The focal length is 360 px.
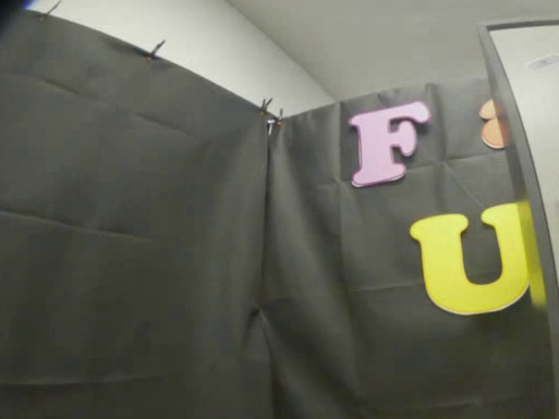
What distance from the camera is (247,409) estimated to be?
0.88m

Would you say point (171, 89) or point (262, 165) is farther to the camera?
point (262, 165)

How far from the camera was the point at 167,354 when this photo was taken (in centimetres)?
80.9

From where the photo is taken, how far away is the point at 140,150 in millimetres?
969

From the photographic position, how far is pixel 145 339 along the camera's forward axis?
2.583 feet

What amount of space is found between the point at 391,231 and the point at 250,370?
657 mm

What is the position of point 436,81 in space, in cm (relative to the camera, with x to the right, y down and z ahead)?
(54.6, -59.2, 118.0)

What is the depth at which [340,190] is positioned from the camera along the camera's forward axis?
3.876 feet

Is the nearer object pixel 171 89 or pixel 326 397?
pixel 326 397

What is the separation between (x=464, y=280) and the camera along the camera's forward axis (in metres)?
0.82

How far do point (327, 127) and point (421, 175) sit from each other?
458mm

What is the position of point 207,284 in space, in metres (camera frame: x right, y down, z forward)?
(-0.223, 0.234, 0.999)

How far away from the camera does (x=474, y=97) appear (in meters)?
1.05

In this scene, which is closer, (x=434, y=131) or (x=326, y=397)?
(x=326, y=397)

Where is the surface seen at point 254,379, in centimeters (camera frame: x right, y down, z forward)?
(-11.8, 56.6, 95.8)

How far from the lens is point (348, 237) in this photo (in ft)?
3.59

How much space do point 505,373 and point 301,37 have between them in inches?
104.91

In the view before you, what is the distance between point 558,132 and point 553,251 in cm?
19.1

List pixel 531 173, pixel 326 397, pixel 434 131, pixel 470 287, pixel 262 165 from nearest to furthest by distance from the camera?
pixel 531 173
pixel 470 287
pixel 326 397
pixel 434 131
pixel 262 165

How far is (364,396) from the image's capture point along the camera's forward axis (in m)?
0.88

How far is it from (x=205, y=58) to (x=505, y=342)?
2017 mm

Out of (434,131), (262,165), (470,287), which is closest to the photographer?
(470,287)

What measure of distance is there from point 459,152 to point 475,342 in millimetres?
672
